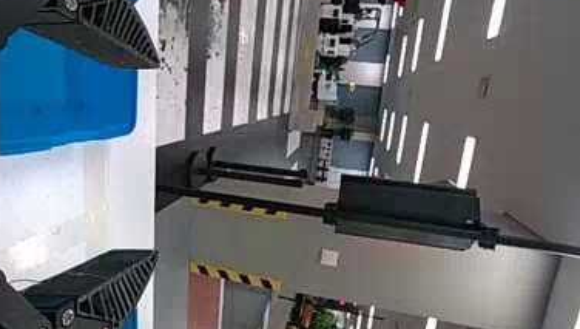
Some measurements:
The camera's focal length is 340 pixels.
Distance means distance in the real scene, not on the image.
- spatial distance the point at x=485, y=122 to the point at x=557, y=138: 139 centimeters
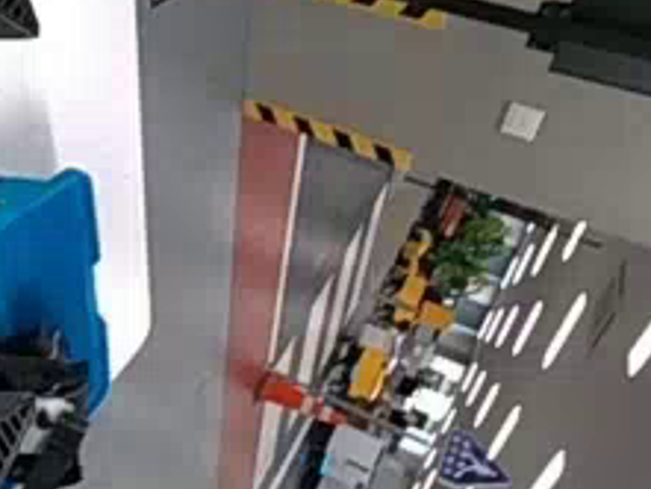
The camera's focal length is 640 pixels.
- spatial distance the point at x=157, y=169 to the point at x=452, y=469: 337 centimeters
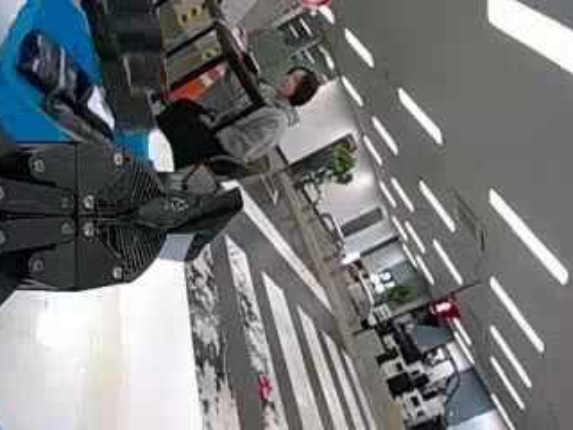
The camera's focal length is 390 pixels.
- spatial distance the point at x=444, y=124 to the point at x=188, y=20: 396 centimeters
